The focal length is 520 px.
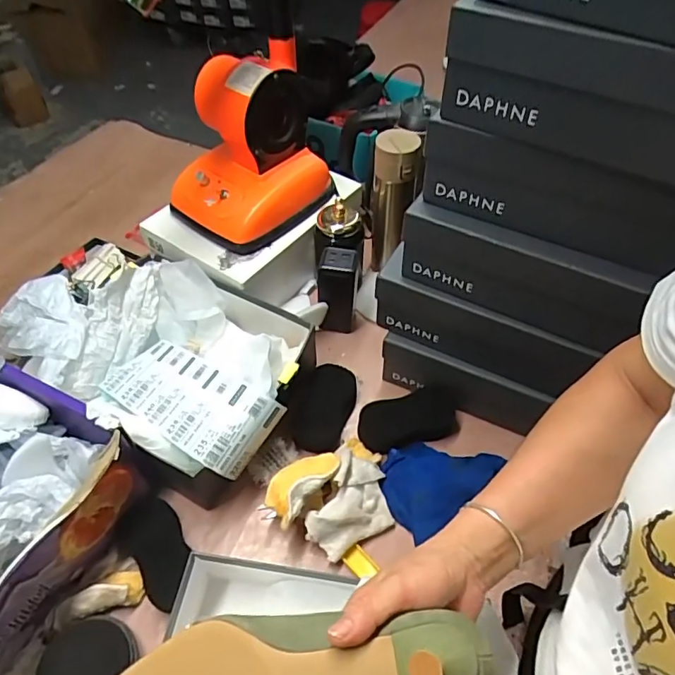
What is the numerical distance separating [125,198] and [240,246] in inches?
18.34

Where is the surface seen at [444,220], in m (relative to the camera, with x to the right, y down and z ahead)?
(0.111, -0.122, 0.539)

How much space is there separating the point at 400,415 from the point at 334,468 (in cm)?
13.6

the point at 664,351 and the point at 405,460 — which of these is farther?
the point at 405,460

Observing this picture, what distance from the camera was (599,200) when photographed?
0.46 metres

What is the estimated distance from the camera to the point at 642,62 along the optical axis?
0.37 m

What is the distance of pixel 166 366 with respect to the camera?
659 mm

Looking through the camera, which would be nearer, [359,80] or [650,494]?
[650,494]

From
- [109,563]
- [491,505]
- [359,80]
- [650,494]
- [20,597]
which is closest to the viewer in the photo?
[650,494]

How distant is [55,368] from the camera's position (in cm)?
66.2

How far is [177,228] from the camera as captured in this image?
2.569 ft

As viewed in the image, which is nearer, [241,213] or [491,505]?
[491,505]

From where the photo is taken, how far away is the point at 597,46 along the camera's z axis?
38.3 centimetres

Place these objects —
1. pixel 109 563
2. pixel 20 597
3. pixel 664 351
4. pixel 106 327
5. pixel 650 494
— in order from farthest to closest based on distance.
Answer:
1. pixel 106 327
2. pixel 109 563
3. pixel 20 597
4. pixel 664 351
5. pixel 650 494

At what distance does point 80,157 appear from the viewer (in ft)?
3.48

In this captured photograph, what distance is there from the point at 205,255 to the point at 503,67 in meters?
0.48

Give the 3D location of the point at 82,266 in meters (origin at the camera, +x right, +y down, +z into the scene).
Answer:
(-0.405, -0.113, 0.823)

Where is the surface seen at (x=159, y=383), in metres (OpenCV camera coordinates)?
(-0.221, 0.058, 0.645)

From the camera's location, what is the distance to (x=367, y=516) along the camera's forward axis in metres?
0.61

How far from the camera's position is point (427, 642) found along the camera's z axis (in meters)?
0.32

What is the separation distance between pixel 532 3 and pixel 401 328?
1.223 ft

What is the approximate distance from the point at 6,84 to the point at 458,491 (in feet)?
8.24

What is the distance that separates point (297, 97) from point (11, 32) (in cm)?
213.5
